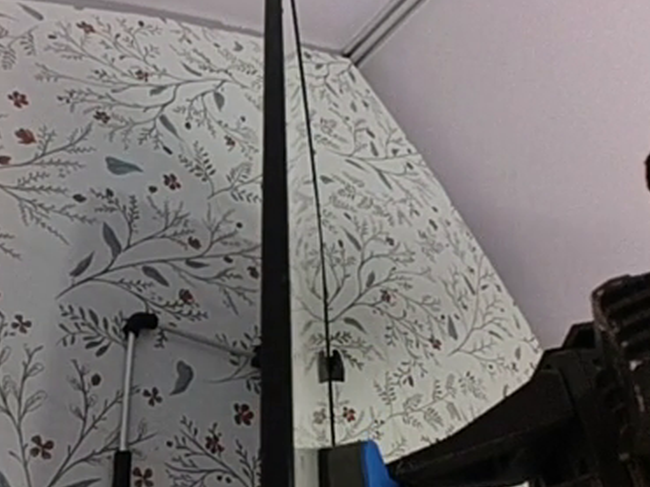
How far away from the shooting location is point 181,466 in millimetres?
334

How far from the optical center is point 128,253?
0.402m

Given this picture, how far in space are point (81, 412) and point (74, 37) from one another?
35.9cm

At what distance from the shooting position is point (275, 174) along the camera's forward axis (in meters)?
0.137

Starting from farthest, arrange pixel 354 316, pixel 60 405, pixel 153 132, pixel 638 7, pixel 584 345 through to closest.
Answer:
1. pixel 638 7
2. pixel 354 316
3. pixel 153 132
4. pixel 60 405
5. pixel 584 345

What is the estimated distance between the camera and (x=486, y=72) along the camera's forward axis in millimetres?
863

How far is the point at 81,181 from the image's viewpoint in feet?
1.342

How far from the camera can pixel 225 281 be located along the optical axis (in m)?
0.452

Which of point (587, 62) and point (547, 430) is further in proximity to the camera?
point (587, 62)

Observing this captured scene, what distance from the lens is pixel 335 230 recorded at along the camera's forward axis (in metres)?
0.601

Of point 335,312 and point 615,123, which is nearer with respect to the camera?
point 335,312

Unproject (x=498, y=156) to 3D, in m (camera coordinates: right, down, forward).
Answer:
(0.259, -0.131, 0.865)

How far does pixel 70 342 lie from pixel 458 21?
2.528 ft

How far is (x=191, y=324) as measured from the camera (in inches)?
15.90

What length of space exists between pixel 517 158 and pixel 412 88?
209 millimetres

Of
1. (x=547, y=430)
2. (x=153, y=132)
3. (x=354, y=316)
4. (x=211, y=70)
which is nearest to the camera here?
(x=547, y=430)

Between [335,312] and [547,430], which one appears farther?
[335,312]

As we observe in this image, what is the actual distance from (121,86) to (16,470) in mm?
354

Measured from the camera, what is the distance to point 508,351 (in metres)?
0.719

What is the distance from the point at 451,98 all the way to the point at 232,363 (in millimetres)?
636

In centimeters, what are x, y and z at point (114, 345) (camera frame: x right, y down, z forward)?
(-13.0, 6.3, 35.1)

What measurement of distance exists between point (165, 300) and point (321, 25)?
0.617 meters

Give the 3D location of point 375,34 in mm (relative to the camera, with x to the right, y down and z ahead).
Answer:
(86, -344, 944)
